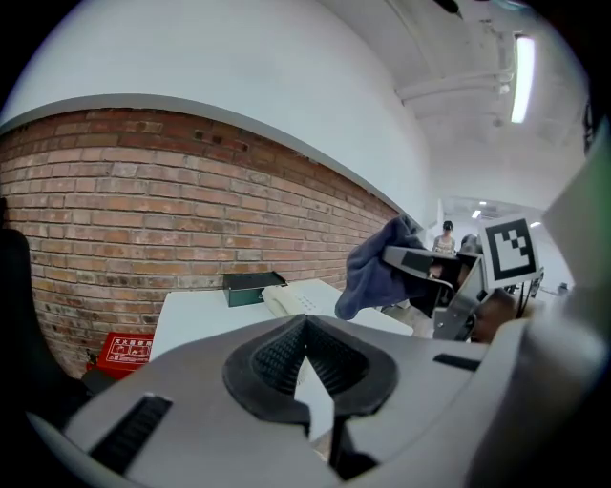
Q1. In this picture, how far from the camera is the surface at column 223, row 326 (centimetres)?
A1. 37.7

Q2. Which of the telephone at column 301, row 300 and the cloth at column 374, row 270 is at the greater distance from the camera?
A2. telephone

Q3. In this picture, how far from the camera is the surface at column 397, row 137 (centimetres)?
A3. 110.0

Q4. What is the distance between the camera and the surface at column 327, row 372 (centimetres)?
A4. 7.7

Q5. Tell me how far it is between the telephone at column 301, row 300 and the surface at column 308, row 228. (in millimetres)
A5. 419

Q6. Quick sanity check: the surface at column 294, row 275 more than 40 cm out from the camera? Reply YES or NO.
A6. YES

